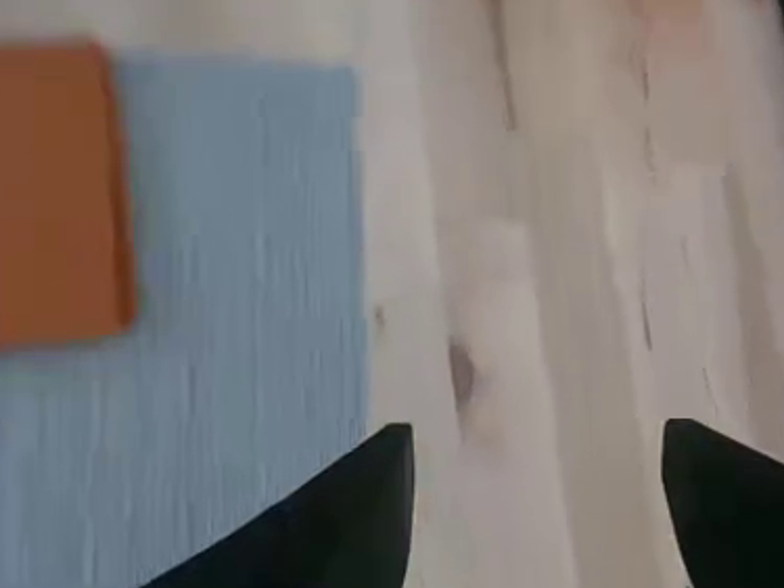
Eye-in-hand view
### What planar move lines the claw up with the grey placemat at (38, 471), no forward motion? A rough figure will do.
Left by 17 centimeters / down by 8 centimeters.

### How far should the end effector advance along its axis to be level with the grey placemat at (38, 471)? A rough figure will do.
About 12 centimeters.

